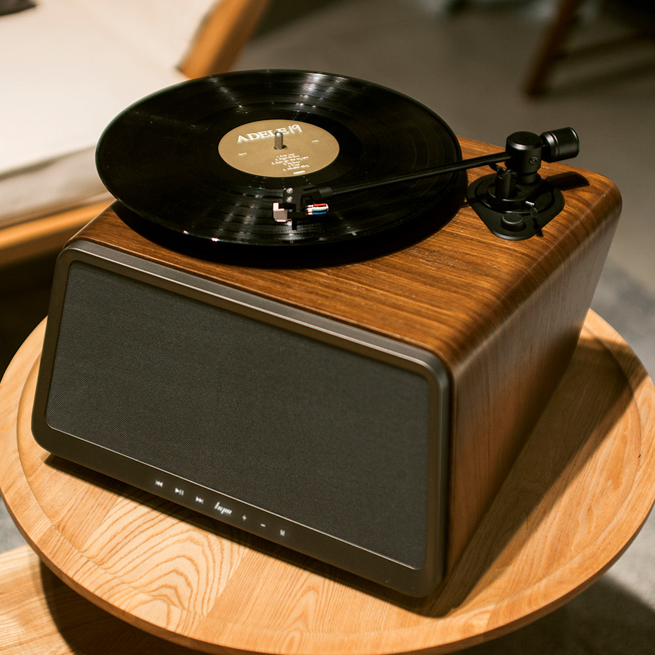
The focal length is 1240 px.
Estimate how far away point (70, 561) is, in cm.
97.0
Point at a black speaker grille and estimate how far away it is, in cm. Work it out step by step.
Location: (245, 409)
Edges: (61, 330), (426, 487)
Apparent size = sqrt((426 - 61)**2 + (487 - 330)**2) = 397 px
Actual size ~ 30.6 cm
Distance from the camera = focal length * actual size / apparent size = 1240 * 30.6 / 397 = 95.6 cm
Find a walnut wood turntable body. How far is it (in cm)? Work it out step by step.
Location: (455, 316)
Edges: (78, 237), (577, 335)
Apparent size = sqrt((577 - 78)**2 + (335 - 237)**2) = 509 px
Actual size ~ 39.0 cm
Distance from the camera = focal length * actual size / apparent size = 1240 * 39.0 / 509 = 95.0 cm
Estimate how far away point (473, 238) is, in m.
0.982
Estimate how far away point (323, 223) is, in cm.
95.4
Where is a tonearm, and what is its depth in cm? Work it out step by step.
Location: (485, 195)
Edges: (273, 205), (577, 153)
Apparent size = sqrt((577 - 273)**2 + (205 - 153)**2) = 308 px
Actual size ~ 24.7 cm
Distance from the camera = focal length * actual size / apparent size = 1240 * 24.7 / 308 = 99.4 cm
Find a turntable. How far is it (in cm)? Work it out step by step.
Location: (319, 314)
Edges: (48, 338), (595, 287)
Apparent size = sqrt((595 - 48)**2 + (338 - 287)**2) = 549 px
Actual size ~ 42.8 cm
Distance from the camera = focal length * actual size / apparent size = 1240 * 42.8 / 549 = 96.7 cm
